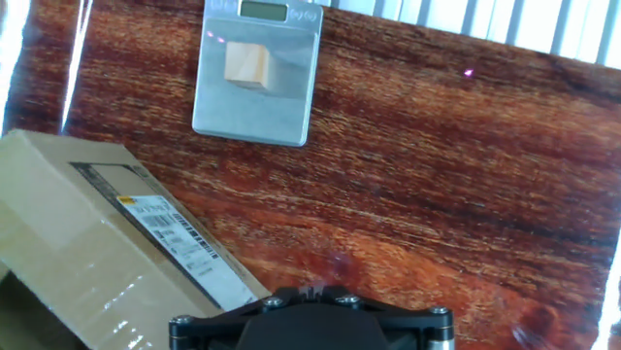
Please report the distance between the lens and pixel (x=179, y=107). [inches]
About 16.4 in from the camera.

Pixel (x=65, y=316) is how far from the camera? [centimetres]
The camera is 24.1 cm from pixel (x=65, y=316).

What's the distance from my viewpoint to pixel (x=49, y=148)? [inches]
The camera is 11.6 in from pixel (x=49, y=148).

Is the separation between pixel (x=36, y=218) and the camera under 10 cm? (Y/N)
N

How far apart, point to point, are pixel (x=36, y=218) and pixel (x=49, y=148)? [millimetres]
They're about 58 mm apart.

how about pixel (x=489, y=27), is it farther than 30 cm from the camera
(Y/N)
Y

